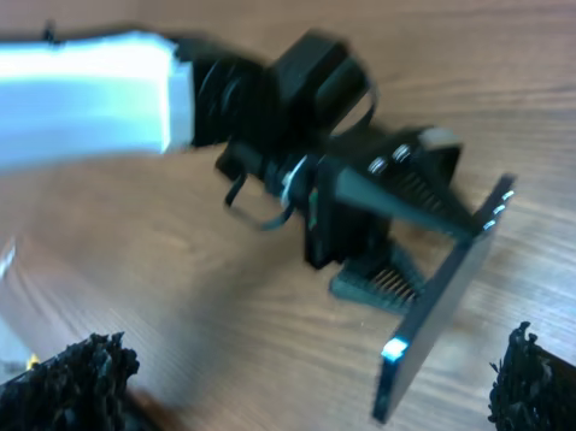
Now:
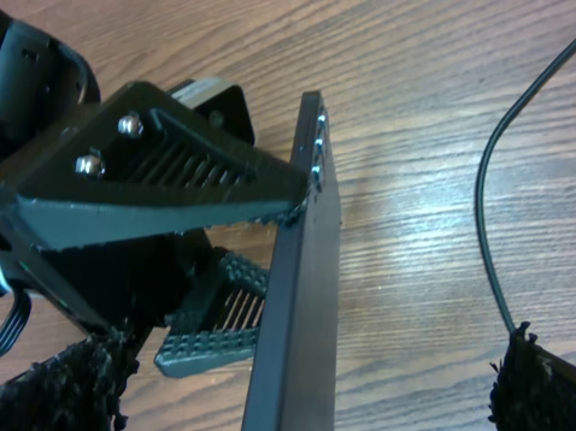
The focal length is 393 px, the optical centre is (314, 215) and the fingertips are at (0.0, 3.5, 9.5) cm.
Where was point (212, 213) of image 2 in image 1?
[427, 217]
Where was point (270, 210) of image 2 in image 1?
[458, 232]
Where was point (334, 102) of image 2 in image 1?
[524, 175]
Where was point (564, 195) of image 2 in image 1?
out of view
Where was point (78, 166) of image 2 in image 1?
[374, 162]
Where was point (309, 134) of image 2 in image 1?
[495, 202]
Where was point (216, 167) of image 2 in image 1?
[436, 192]
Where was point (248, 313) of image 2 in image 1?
[394, 285]
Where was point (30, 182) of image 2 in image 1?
[357, 161]
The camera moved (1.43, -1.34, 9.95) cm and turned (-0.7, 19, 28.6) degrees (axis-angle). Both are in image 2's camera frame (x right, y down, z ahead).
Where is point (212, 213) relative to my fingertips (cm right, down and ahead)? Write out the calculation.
In image 1: (427, 217)
Lens distortion: small
Without the rotation = (427, 217) rotated by (0.7, -19, -28.6) degrees = (285, 191)
Parallax in x = 285 - 212 = 73 px
Pixels from centre = 285 - 314 = -29 px
Depth = (focal length × move right - pixels from centre × move ahead) / parallax = (393 × 1.43 - (-29) × 9.95) / 73 = (561.99 - (-288.55)) / 73 = 850.54 / 73 = 11.7 cm
Right of the camera = (x - centre x) × depth / focal length = (212 - 314) × 11.7 / 393 = -3.0 cm
Down from the camera = (y - centre y) × depth / focal length = (213 - 215) × 11.7 / 393 = -0.1 cm
Offset = (right, down, depth) - fingertips = (-3.0, -0.1, 11.7) - (0.0, 3.5, 9.5) = (-3.0, -3.6, 2.2) cm
Would the fingertips close on that exact spot? no
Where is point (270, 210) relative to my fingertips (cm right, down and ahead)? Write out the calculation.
In image 1: (458, 232)
Lens distortion: small
Without the rotation = (458, 232) rotated by (0.7, -19, -28.6) degrees = (317, 191)
Parallax in x = 317 - 270 = 47 px
Pixels from centre = 317 - 314 = 3 px
Depth = (focal length × move right - pixels from centre × move ahead) / parallax = (393 × 1.43 - 3 × 9.95) / 47 = (561.99 - 29.85) / 47 = 532.14 / 47 = 11.3 cm
Right of the camera = (x - centre x) × depth / focal length = (270 - 314) × 11.3 / 393 = -1.3 cm
Down from the camera = (y - centre y) × depth / focal length = (210 - 215) × 11.3 / 393 = -0.1 cm
Offset = (right, down, depth) - fingertips = (-1.3, -0.1, 11.3) - (0.0, 3.5, 9.5) = (-1.3, -3.6, 1.8) cm
Would the fingertips close on that exact spot? no
